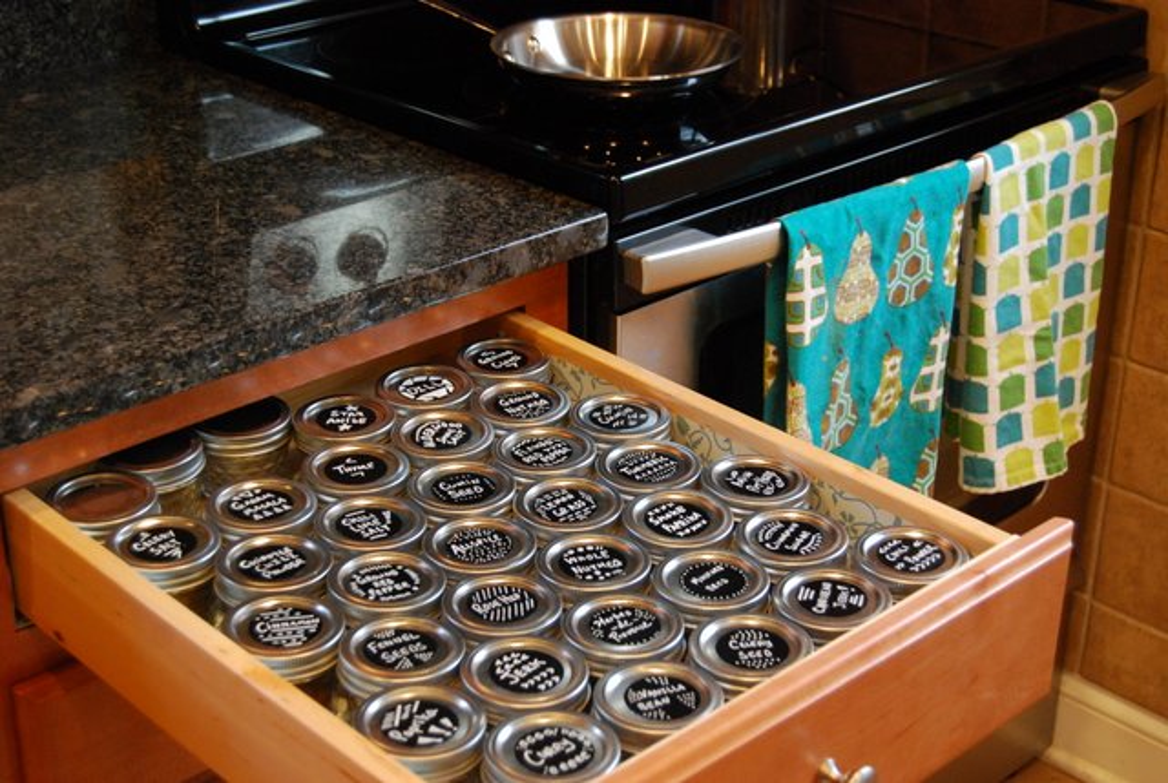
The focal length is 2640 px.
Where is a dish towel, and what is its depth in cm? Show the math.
Pixel: (1030, 302)
Opposite edges: (993, 491), (1070, 115)
Apparent size = sqrt((1070 - 993)^2 + (491 - 115)^2) = 384 px
Actual size: about 32.2 cm
Depth = focal length * actual size / apparent size = 2640 * 32.2 / 384 = 221.4 cm
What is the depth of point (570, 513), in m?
1.723
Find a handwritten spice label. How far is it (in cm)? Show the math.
Pixel: (555, 751)
Opposite edges: (515, 749), (595, 752)
Apparent size = sqrt((595 - 515)^2 + (752 - 749)^2) = 80 px
Actual size: about 4.6 cm
Depth = focal length * actual size / apparent size = 2640 * 4.6 / 80 = 151.8 cm
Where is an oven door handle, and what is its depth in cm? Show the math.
Pixel: (698, 256)
Opposite edges: (625, 272), (780, 240)
Apparent size = sqrt((780 - 625)^2 + (272 - 240)^2) = 158 px
Actual size: about 11.5 cm
Depth = focal length * actual size / apparent size = 2640 * 11.5 / 158 = 192.2 cm
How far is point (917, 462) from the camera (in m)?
2.161
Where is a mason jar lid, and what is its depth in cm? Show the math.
Pixel: (524, 676)
Opposite edges: (462, 674), (586, 678)
Apparent size = sqrt((586 - 462)^2 + (678 - 674)^2) = 124 px
Actual size: about 7.3 cm
Depth = focal length * actual size / apparent size = 2640 * 7.3 / 124 = 155.4 cm
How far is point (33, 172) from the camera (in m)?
1.985
